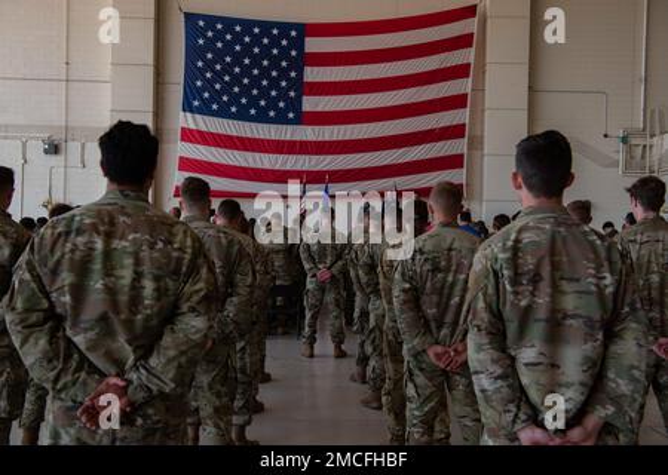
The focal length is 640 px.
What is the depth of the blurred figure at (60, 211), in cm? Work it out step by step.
Edge pixels: (48, 217), (73, 206)
Real span ≈ 17.3 cm
Span in the image = sqrt((73 - 48)^2 + (217 - 206)^2) = 27 px
Distance from the camera = focal length * real span / span in the image = 640 * 17.3 / 27 = 410.1 cm
